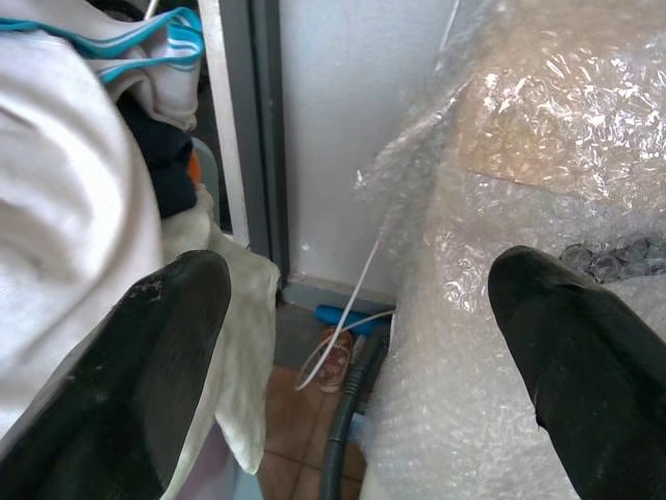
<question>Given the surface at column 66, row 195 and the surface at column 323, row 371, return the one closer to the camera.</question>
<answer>surface at column 66, row 195</answer>
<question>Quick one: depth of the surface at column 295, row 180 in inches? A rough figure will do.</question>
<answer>35</answer>
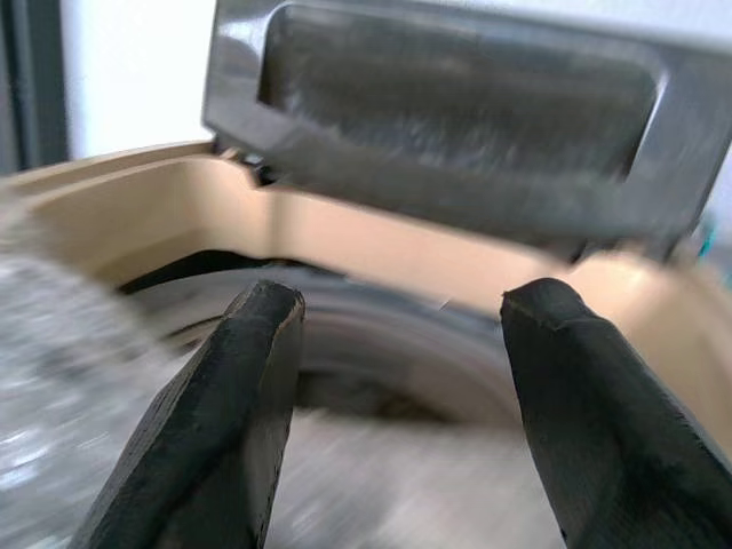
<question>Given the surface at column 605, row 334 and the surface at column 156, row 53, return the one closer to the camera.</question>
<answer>surface at column 605, row 334</answer>
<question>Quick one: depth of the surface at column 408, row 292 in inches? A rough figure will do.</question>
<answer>18</answer>
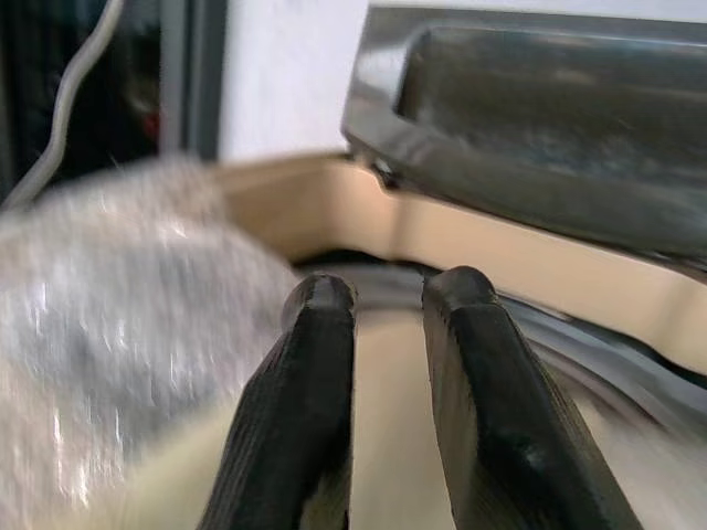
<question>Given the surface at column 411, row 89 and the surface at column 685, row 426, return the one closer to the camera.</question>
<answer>surface at column 685, row 426</answer>
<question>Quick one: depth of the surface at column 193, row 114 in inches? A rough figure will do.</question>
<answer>30</answer>
